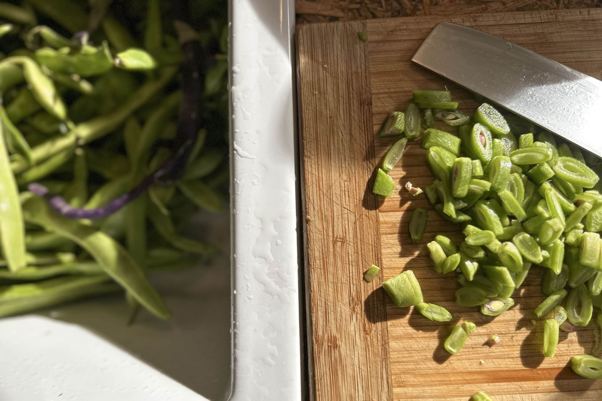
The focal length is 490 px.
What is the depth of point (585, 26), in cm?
29.8
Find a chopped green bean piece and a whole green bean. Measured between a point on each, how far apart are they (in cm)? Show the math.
Chopped green bean piece: at (404, 289), depth: about 27.1 cm
Whole green bean: at (96, 122), depth: about 30.8 cm
Gap in the image plane: about 21.0 cm
Depth gap = 30.8 - 27.1 = 3.7 cm
Straight-line distance = sqrt(gap in the image plane^2 + depth gap^2) = sqrt(21.0^2 + 3.7^2) = 21.3 cm
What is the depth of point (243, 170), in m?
0.273
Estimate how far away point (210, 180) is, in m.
0.324
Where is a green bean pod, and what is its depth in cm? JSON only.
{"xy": [100, 253], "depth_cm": 30.0}
